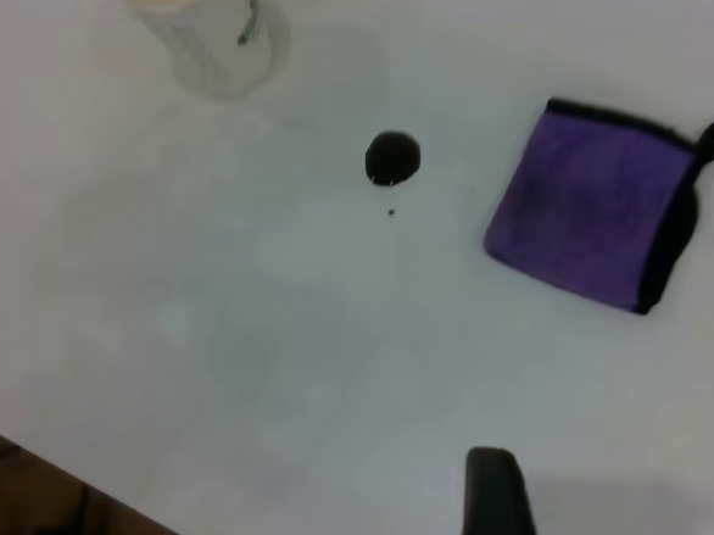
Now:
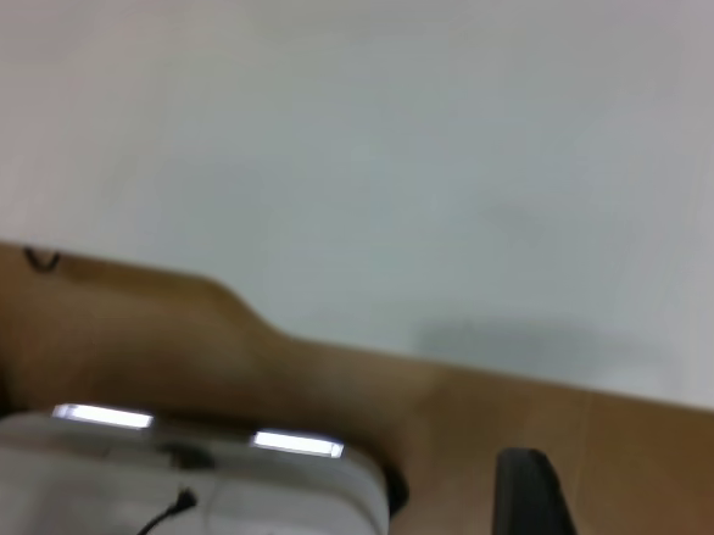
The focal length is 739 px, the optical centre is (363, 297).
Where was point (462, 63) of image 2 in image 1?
[607, 478]
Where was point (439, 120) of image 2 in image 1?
[573, 525]
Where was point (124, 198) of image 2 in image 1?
[261, 506]
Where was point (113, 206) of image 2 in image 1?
[249, 511]
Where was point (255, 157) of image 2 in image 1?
[388, 505]
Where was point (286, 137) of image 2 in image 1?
[422, 495]
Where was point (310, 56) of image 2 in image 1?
[463, 427]
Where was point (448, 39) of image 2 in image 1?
[599, 451]
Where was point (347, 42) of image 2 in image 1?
[501, 424]
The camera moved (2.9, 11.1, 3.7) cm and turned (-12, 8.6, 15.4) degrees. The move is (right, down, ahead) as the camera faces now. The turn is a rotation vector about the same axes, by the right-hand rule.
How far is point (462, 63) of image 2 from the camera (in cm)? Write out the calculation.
In image 1: (607, 478)
Lens distortion: small
Corrected for the turn = (607, 478) rotated by (12, -8.6, -15.4) degrees = (503, 265)
Disparity in y = 265 - 63 = 202 px
Pixels from centre = 265 - 297 = -32 px
Depth = (focal length × move down - pixels from centre × move ahead) / disparity = (739 × 11.1 - (-32) × 3.7) / 202 = (8202.9 - (-118.4)) / 202 = 8321.3 / 202 = 41.2 cm
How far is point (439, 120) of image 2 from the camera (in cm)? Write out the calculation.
In image 1: (573, 525)
Lens distortion: small
Corrected for the turn = (573, 525) rotated by (12, -8.6, -15.4) degrees = (482, 316)
Disparity in y = 316 - 120 = 196 px
Pixels from centre = 316 - 297 = 19 px
Depth = (focal length × move down - pixels from centre × move ahead) / disparity = (739 × 11.1 - 19 × 3.7) / 196 = (8202.9 - 70.3) / 196 = 8132.6 / 196 = 41.5 cm
